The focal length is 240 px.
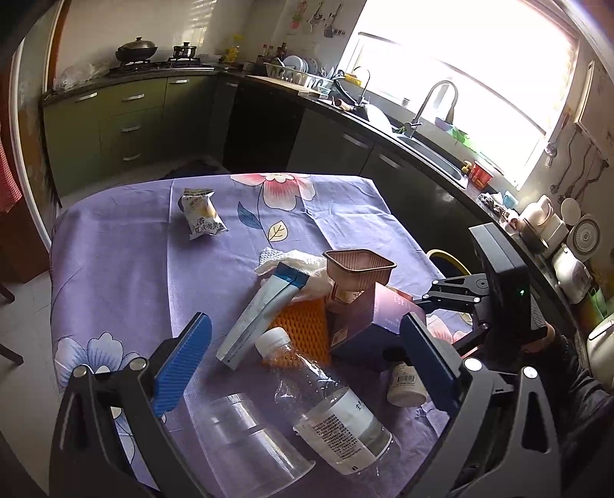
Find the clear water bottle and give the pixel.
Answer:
(326, 402)

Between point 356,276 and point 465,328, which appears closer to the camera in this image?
point 356,276

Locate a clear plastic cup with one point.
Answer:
(245,436)

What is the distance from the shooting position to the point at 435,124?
1083 millimetres

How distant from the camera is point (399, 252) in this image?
43.3 cm

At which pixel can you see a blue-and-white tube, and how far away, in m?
[261, 310], 0.217 m

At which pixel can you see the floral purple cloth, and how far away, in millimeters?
(115, 268), 220 millimeters

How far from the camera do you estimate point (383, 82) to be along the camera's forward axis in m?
1.22

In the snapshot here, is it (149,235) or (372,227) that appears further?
(372,227)

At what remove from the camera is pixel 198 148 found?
1.62 m

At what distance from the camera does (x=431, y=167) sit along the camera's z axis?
769mm

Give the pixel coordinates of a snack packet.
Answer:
[201, 212]

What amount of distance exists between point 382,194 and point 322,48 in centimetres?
129.4

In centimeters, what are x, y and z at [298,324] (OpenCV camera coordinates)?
(-0.7, 8.0, 24.8)

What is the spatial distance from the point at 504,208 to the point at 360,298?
3.556 ft

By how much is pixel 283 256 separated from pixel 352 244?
17.2 cm

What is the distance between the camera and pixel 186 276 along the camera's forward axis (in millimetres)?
257

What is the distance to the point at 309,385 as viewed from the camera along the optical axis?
0.576 ft

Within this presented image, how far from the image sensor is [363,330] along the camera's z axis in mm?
202

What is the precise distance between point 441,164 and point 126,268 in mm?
1330

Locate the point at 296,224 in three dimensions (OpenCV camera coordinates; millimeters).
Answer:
(-13, -44, 390)

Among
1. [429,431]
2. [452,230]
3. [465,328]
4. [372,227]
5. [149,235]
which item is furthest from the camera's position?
[452,230]
